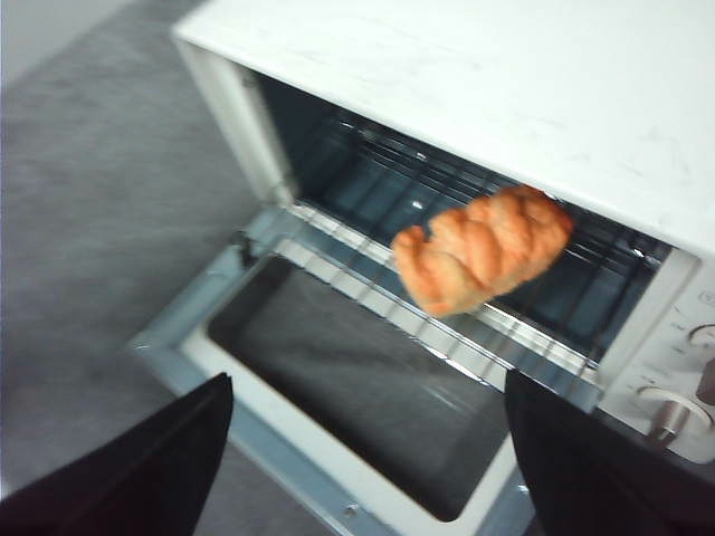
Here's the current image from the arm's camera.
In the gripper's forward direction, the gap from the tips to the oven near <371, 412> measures 7.9 inches.
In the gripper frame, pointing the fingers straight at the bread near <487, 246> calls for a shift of 2.7 inches right and 0.8 inches down.
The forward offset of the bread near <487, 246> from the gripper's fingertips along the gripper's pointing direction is 6.7 inches.
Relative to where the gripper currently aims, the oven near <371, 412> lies 0.1 inches right and 6.4 inches down.
